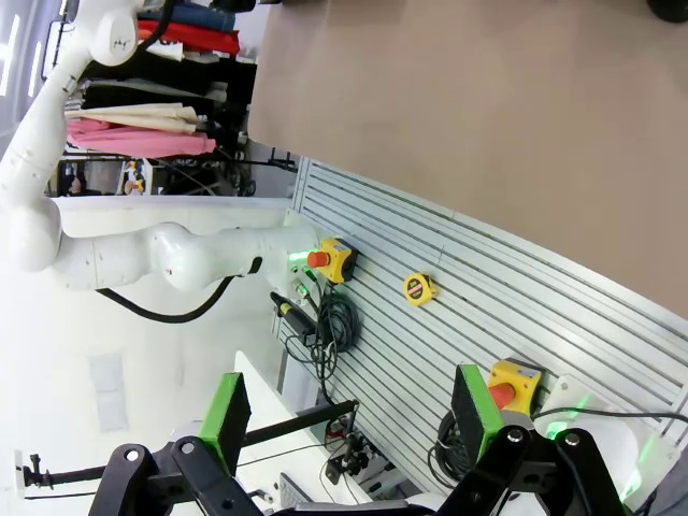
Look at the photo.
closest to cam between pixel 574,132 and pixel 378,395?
Going with pixel 574,132.

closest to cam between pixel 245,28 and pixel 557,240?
Going with pixel 557,240.

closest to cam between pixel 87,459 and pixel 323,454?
Going with pixel 323,454.

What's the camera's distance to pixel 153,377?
The camera is 201.5 cm from pixel 153,377.

